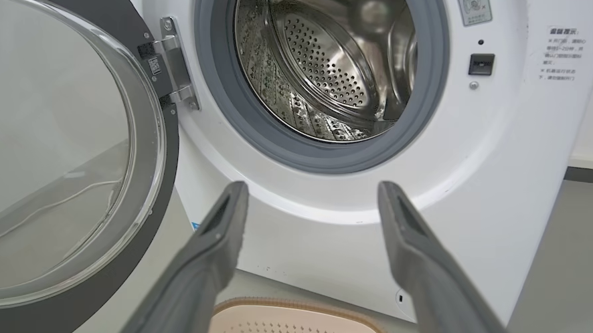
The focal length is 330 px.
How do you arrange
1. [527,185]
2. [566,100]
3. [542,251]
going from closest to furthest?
[566,100], [527,185], [542,251]

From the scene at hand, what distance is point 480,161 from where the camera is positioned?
370 mm

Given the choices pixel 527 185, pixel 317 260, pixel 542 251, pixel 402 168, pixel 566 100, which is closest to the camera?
pixel 566 100

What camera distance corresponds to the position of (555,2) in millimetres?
269

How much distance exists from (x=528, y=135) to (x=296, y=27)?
0.593m

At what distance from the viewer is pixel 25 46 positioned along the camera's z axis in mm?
379

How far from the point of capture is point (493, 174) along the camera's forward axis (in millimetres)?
370

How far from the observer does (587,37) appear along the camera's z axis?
271 mm

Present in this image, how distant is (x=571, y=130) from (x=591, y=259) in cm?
54.8

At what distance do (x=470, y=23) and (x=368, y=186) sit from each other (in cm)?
24.0

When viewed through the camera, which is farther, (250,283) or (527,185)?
(250,283)

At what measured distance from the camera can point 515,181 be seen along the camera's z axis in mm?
363

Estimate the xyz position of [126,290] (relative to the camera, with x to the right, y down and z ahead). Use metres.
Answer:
(-0.387, 0.282, 0.755)

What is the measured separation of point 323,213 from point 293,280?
205 mm

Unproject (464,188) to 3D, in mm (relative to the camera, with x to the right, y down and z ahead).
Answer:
(201, 26, 393)

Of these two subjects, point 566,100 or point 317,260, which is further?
point 317,260

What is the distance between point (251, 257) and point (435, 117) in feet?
1.477

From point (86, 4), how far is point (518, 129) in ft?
1.678

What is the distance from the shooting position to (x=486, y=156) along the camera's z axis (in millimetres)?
363

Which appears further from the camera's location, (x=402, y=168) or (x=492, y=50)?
(x=402, y=168)

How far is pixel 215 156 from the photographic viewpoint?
578 mm

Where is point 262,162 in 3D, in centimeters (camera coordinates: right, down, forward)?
(-5.7, -0.8, 54.7)

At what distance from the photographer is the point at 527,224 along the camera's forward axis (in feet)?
1.259
